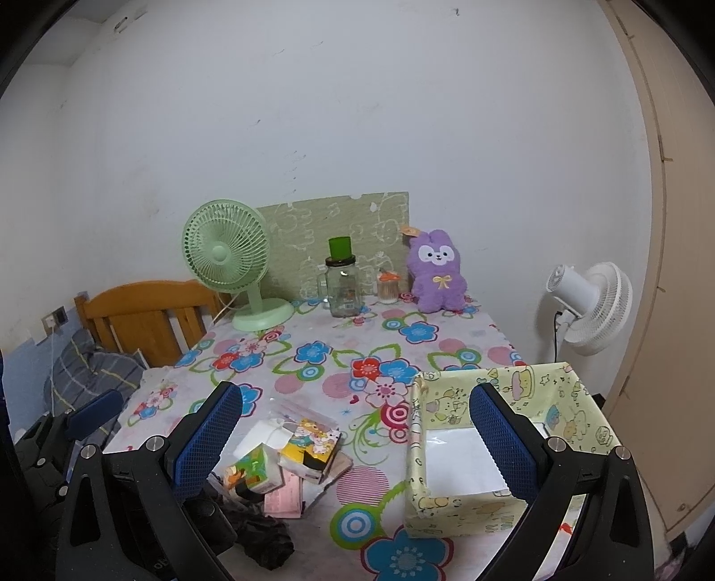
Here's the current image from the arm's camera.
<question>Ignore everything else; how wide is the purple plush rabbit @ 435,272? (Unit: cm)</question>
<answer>12.9 centimetres.</answer>
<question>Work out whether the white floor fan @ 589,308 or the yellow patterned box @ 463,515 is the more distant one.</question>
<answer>The white floor fan.</answer>
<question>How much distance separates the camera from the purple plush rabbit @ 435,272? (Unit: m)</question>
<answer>0.624 metres.</answer>
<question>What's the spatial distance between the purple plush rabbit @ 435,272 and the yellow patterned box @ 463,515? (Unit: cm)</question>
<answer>54.2 centimetres.</answer>
